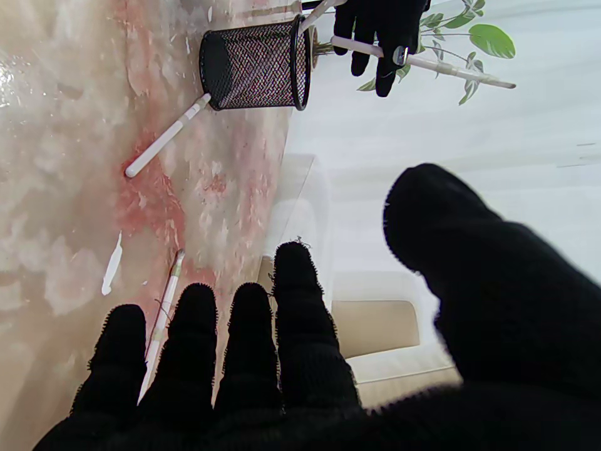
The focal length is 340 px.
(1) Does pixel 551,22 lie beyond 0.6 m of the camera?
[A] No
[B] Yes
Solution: [B]
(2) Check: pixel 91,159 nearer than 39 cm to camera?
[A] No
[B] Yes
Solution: [B]
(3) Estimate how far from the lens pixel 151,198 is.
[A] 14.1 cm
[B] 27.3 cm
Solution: [B]
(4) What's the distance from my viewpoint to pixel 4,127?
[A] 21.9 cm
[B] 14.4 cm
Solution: [B]
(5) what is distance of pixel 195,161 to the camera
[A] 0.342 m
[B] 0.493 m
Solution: [A]
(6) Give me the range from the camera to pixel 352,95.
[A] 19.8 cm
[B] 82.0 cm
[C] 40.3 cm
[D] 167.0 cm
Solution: [B]
